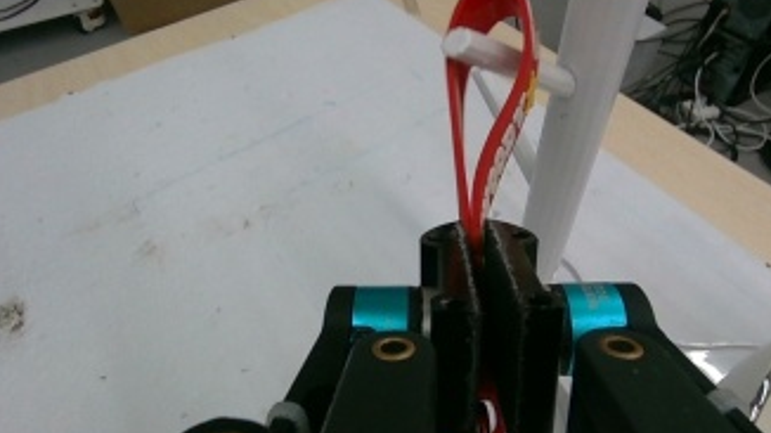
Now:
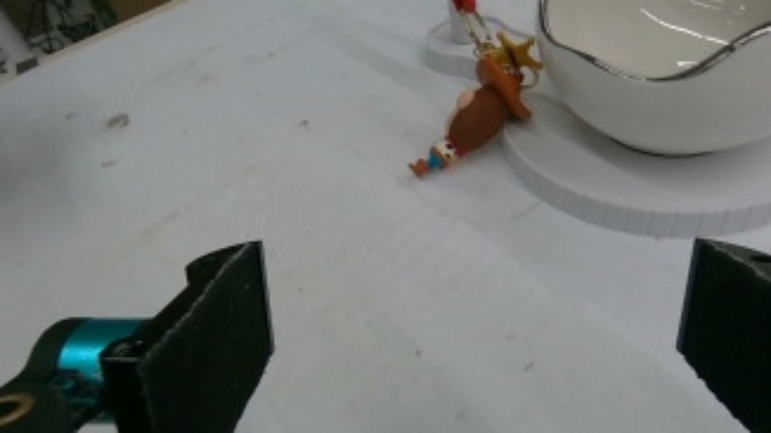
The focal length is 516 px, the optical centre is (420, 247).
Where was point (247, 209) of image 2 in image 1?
out of view
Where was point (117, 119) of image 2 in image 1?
[7, 312]
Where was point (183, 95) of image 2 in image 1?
[111, 282]
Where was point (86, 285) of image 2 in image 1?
out of view
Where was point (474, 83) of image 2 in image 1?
hidden
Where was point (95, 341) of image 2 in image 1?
on the gripper
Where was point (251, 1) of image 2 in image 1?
[229, 91]
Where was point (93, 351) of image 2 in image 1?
on the gripper
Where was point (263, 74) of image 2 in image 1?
[231, 265]
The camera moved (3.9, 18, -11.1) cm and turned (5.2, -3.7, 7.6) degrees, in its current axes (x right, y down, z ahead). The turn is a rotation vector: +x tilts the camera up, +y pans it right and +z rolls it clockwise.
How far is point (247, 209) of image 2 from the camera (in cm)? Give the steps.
Same point in image 1: out of view, so can't triangulate
Depth ~ 28.9 cm
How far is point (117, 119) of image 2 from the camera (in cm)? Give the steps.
Same point in image 1: (7, 312)
Lens distortion: small
With the camera's turn undone = (7, 312) rotated by (-5.2, 3.7, -7.6) degrees = (66, 407)
Shift in y = 407 - 119 = 288 px
Pixels from centre = 407 - 247 = 160 px
Depth = (focal length * move down - pixels from centre * move ahead) / shift = (516 * 18 - 160 * (-11.1)) / 288 = (9288 - (-1776)) / 288 = 11064 / 288 = 38.4 cm
